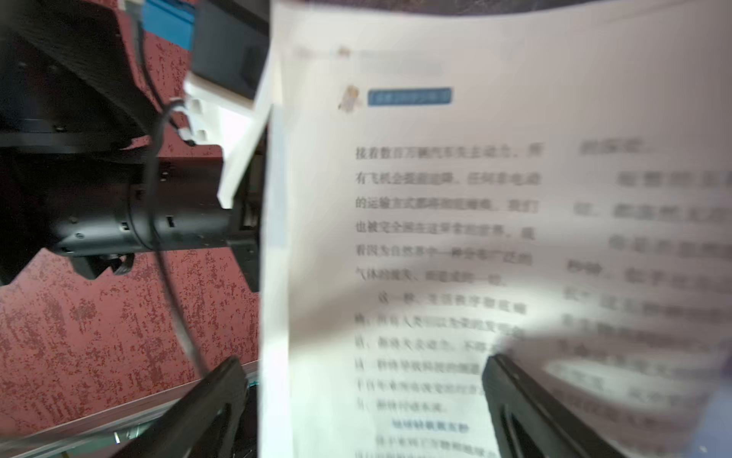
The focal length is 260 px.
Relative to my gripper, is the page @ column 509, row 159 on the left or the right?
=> right
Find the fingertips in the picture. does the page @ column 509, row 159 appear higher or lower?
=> higher
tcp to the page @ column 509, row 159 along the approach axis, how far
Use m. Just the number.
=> 0.023
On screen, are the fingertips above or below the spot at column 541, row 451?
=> above
